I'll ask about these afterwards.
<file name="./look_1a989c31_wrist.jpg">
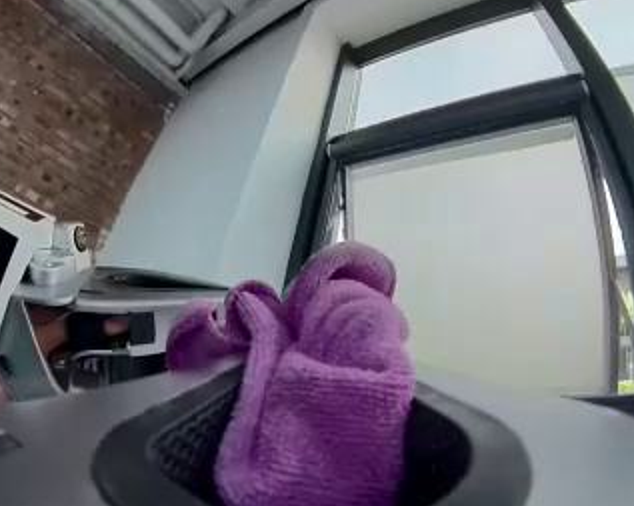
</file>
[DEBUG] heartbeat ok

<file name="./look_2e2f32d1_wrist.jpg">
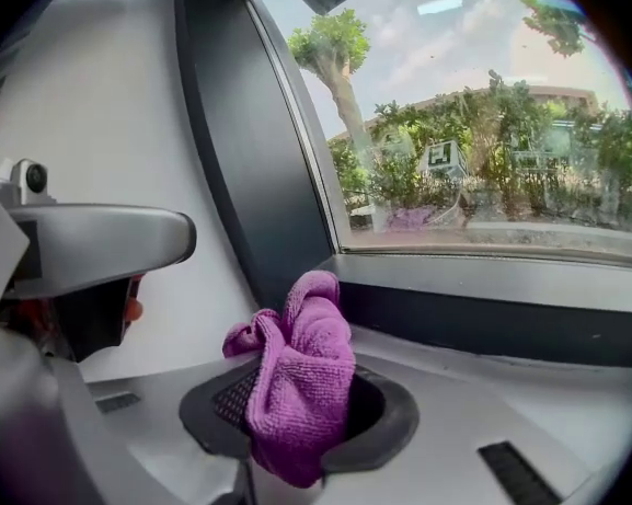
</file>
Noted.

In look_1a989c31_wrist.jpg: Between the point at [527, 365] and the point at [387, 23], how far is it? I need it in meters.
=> About 1.406 m apart.
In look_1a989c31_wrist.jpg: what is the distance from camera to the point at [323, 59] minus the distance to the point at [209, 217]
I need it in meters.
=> 0.283 m more distance.
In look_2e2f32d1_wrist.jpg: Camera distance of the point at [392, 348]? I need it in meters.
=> Estimated at 0.126 m.
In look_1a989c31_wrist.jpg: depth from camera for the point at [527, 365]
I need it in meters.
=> It's about 0.698 m away.
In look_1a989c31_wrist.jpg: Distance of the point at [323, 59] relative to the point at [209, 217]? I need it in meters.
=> They're about 0.829 m apart.
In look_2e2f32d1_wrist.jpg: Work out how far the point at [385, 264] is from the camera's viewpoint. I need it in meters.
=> 0.171 m from the camera.
